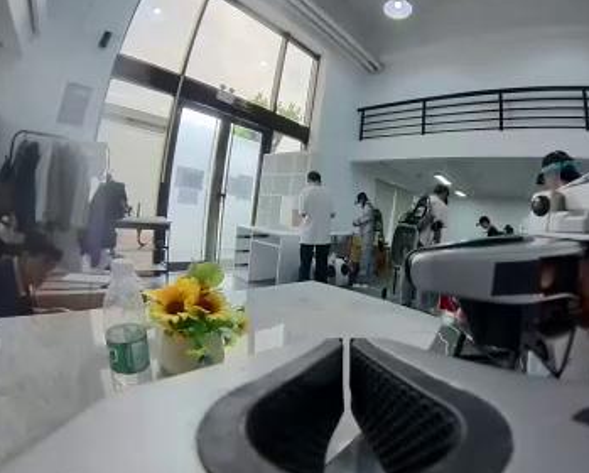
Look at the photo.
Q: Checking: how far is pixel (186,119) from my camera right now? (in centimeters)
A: Roughly 333.2 cm.
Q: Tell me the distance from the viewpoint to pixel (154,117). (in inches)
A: Its depth is about 119.6 in.
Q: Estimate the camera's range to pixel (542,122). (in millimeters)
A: 2709 mm, roughly.
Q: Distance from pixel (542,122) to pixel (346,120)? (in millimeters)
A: Looks like 3865 mm.
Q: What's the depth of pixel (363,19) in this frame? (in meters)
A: Roughly 4.401 m.
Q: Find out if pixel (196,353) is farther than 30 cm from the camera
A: yes
